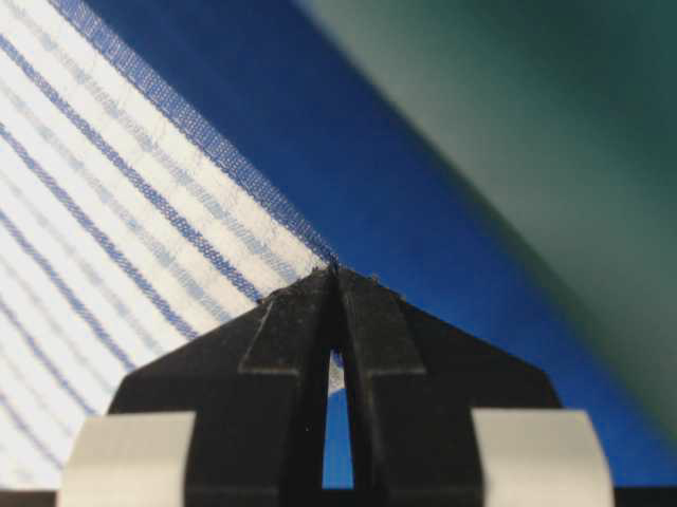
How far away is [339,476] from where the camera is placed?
291mm

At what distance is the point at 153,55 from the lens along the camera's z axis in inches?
10.57

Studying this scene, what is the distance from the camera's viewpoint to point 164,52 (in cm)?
26.8

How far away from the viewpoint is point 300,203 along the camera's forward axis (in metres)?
0.28
